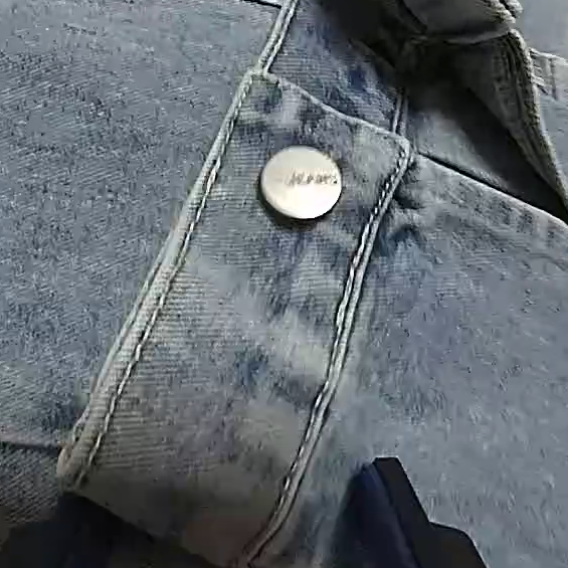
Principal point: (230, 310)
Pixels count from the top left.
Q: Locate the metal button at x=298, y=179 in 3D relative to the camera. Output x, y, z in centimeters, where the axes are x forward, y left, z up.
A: (13.5, -1.5, 3.0)
